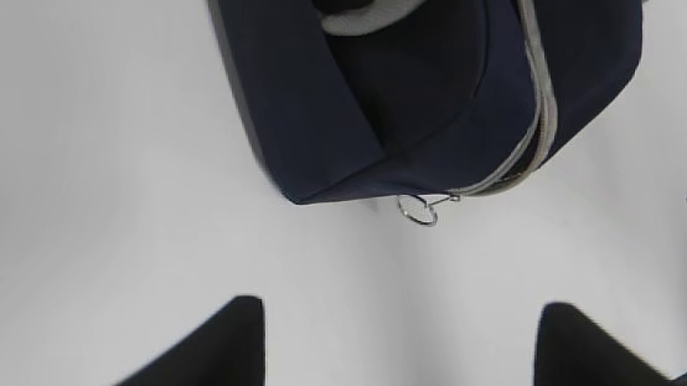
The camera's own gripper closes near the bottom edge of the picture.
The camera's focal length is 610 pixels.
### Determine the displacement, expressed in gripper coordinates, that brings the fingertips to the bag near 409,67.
2 millimetres to the right, 34 millimetres up and 164 millimetres forward.

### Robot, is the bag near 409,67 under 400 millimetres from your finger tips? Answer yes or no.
Yes.

